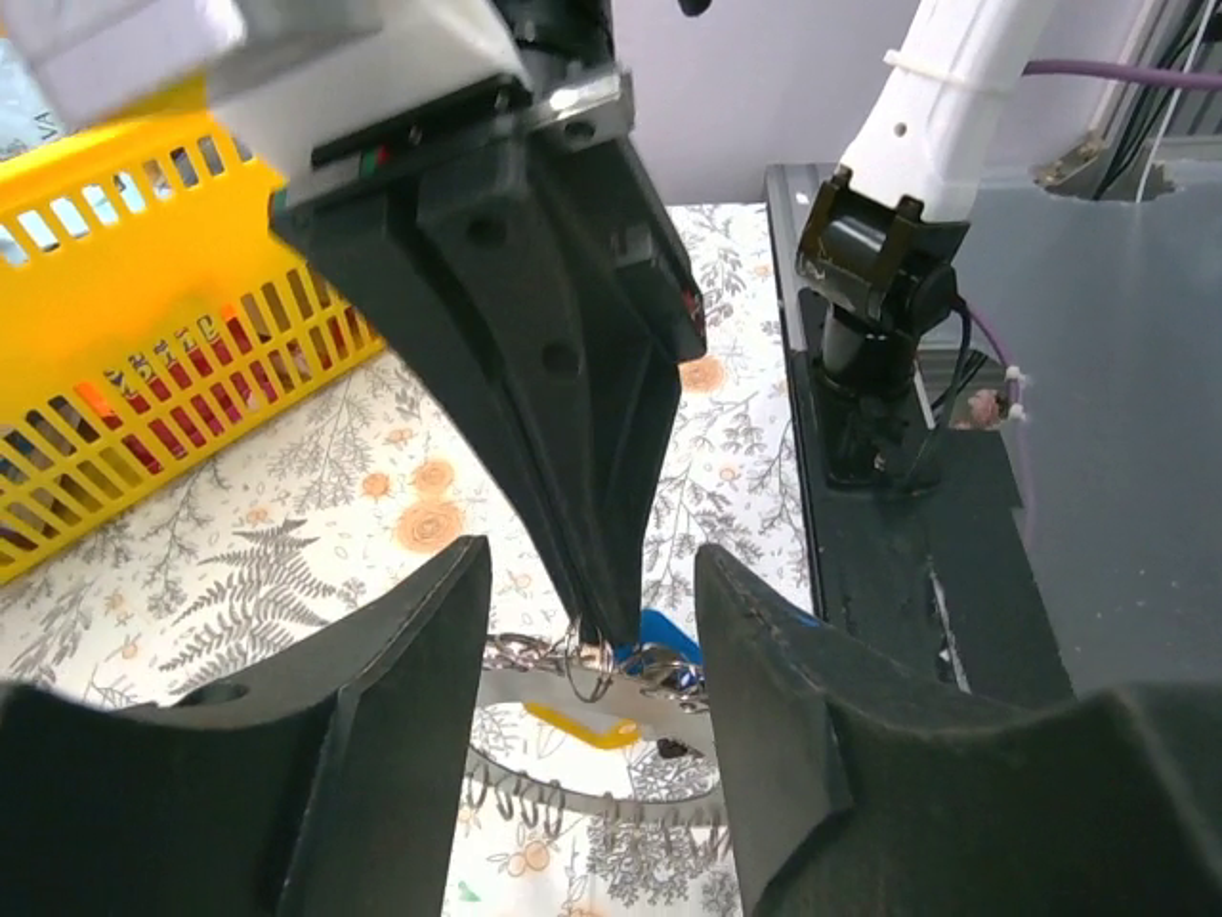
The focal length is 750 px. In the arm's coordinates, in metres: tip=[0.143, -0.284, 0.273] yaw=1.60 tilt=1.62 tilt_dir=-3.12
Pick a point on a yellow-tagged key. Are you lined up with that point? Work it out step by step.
Yellow-tagged key: pixel (625, 734)
Where the gripper would land if lowered vertically: (613, 701)
Error right in the picture ≈ 0.002 m
Error up in the picture ≈ 0.000 m
Picture right, in the arm's axes = (cos(yaw), sin(yaw)) = (cos(1.60), sin(1.60)) = (-0.029, 1.000)
Picture up, in the arm's axes = (-sin(yaw), cos(yaw)) = (-1.000, -0.029)
Move = error right × picture right + error up × picture up = 0.002 × (-0.029, 1.000) + 0.000 × (-1.000, -0.029) = (0.000, 0.002) m
Goal = tip + move = (0.143, -0.284) + (0.000, 0.002) = (0.143, -0.282) m
Distance to move = √(0.000² + 0.002²) = 0.002 m
Lined up (within 0.02 m)? 0.002 < 0.02, so yes
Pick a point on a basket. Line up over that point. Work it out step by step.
Basket: pixel (163, 329)
Where the gripper would land if lowered vertically: (613, 701)
Error right in the picture ≈ -0.272 m
Error up in the picture ≈ 0.274 m
Picture right, in the arm's axes = (cos(yaw), sin(yaw)) = (cos(1.60), sin(1.60)) = (-0.029, 1.000)
Picture up, in the arm's axes = (-sin(yaw), cos(yaw)) = (-1.000, -0.029)
Move = error right × picture right + error up × picture up = -0.272 × (-0.029, 1.000) + 0.274 × (-1.000, -0.029) = (-0.266, -0.280) m
Goal = tip + move = (0.143, -0.284) + (-0.266, -0.280) = (-0.123, -0.564) m
Distance to move = √((-0.266)² + (-0.280)²) = 0.386 m
Lined up already (within 0.02 m)? 0.386 ≥ 0.02, so no
